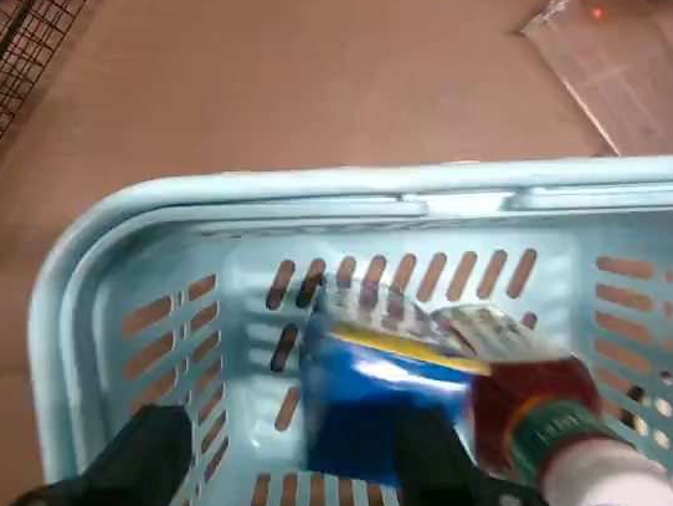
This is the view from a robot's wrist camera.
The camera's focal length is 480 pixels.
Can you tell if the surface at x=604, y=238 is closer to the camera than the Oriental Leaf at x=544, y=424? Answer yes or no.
no
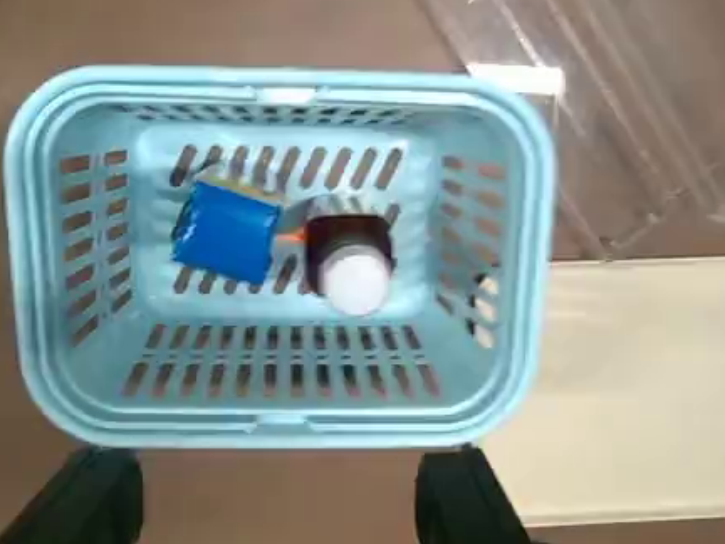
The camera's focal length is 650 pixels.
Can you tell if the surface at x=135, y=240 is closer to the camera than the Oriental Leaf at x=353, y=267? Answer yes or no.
no
